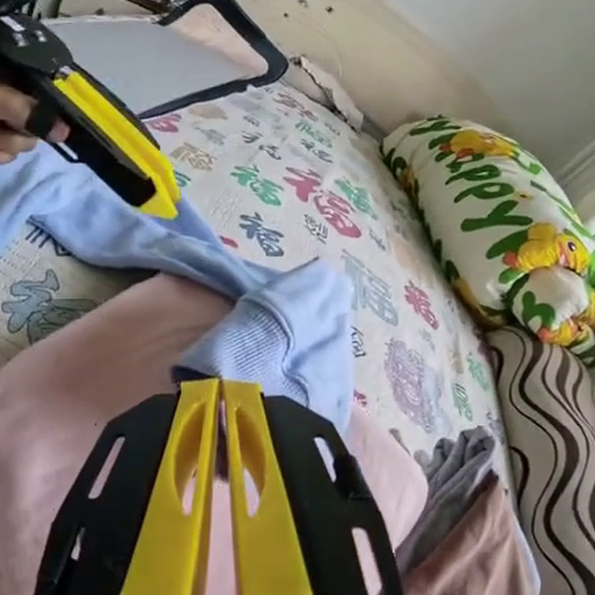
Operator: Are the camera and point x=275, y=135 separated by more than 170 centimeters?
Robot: no
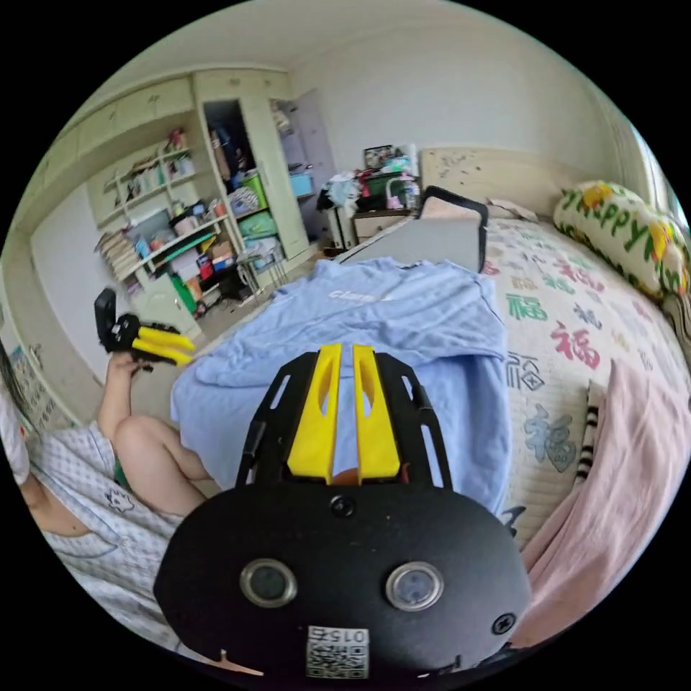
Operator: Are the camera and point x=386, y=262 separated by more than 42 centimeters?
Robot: yes
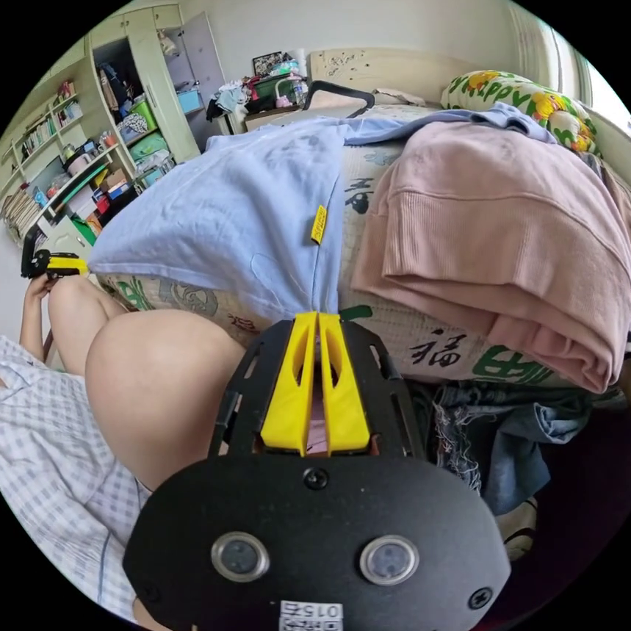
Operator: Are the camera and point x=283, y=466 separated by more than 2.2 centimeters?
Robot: yes
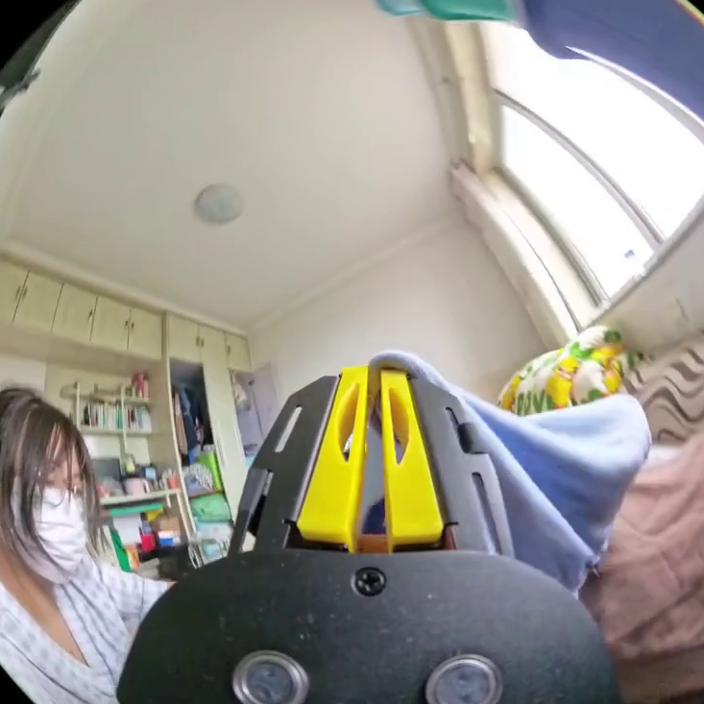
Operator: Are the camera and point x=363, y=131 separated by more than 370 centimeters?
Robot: no
